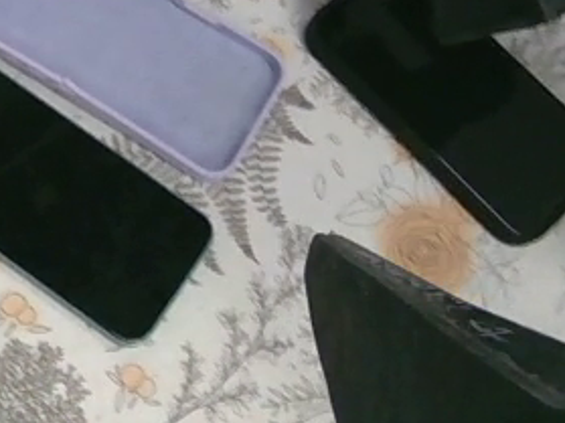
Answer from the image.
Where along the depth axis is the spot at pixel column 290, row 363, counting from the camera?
15.9 inches or so.
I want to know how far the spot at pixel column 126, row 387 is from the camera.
The spot at pixel column 126, row 387 sits about 14.8 inches away.
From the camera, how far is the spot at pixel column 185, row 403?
That's 15.0 inches.
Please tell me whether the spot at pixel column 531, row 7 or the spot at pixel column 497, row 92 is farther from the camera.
Farther: the spot at pixel column 497, row 92
